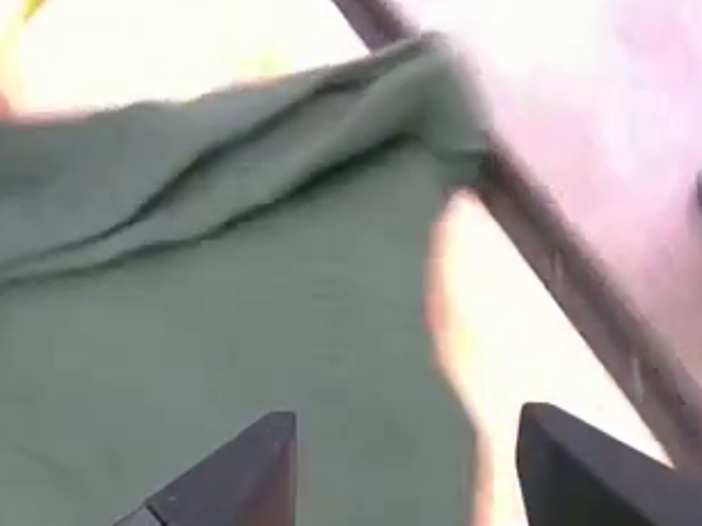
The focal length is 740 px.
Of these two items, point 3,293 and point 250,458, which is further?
point 3,293

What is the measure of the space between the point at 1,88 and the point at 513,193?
8.75 inches

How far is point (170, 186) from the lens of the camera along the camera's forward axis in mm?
274

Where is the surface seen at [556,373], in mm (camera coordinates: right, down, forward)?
(63, 34, 225)

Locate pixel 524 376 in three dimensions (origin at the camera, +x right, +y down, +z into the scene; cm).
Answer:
(5.4, 3.5, 22.6)

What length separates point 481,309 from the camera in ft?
0.783

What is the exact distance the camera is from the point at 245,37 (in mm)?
310

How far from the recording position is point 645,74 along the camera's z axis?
3.528 feet

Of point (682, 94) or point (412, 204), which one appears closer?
point (412, 204)

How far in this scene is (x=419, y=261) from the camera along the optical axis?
251 millimetres

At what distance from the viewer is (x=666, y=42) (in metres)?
1.094

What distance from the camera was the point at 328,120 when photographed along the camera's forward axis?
27.9 centimetres

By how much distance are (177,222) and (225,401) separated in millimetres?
70

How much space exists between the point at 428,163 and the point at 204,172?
8.3 centimetres

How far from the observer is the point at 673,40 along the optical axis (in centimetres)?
109.3

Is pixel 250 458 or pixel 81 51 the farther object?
pixel 81 51
